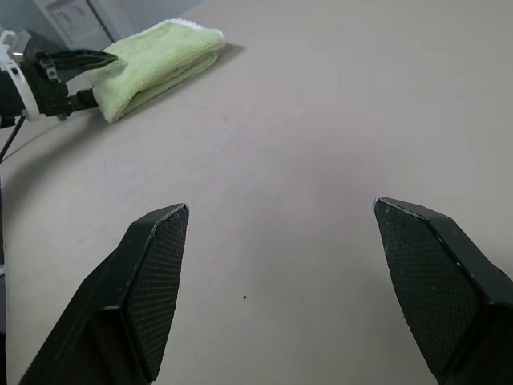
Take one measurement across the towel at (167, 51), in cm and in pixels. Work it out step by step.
Actual size ≈ 16.1 cm
Endpoints: (94, 94), (209, 28)
Apparent size = √((209 - 94)² + (94 - 28)²) = 133 px
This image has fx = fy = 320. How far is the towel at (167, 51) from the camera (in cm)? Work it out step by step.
Distance from the camera = focal length × actual size / apparent size = 320 × 16.1 / 133 = 38.7 cm
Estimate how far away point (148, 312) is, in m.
0.067
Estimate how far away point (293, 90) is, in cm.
28.3
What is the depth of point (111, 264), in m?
0.065
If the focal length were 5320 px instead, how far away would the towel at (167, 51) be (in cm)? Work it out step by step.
Distance from the camera = focal length × actual size / apparent size = 5320 × 16.1 / 133 = 644.0 cm
